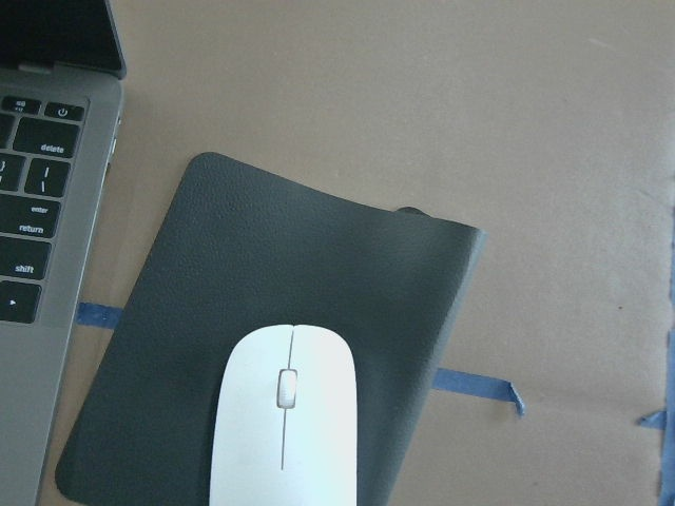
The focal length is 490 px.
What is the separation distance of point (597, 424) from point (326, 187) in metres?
0.178

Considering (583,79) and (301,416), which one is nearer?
(301,416)

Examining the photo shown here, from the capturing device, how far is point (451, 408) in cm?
23.3

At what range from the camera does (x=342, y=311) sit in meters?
0.234

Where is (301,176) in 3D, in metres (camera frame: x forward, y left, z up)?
(0.247, 0.019, 0.040)

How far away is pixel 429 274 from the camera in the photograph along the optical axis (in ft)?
0.799

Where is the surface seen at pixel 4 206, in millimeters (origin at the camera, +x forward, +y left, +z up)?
(217, 148, 22)

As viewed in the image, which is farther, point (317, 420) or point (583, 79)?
point (583, 79)

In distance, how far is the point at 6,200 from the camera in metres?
0.218

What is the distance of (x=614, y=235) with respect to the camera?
0.866 feet

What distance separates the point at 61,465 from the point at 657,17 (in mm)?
403

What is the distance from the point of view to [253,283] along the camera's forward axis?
9.12 inches

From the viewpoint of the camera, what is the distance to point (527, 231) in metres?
0.257

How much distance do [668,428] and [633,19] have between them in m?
0.238

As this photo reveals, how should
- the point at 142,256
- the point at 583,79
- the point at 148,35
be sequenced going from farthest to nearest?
the point at 583,79 > the point at 148,35 > the point at 142,256

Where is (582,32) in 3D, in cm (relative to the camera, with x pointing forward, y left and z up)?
(29.0, -14.5, 13.3)

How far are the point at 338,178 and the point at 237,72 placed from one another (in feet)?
0.250

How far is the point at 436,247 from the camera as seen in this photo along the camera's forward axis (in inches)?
9.73

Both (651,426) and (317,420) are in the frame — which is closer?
(317,420)

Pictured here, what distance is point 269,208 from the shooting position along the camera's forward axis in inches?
9.46

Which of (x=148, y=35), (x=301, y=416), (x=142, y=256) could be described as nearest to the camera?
(x=301, y=416)

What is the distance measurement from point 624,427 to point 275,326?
180mm

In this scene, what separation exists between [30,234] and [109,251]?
3.3cm
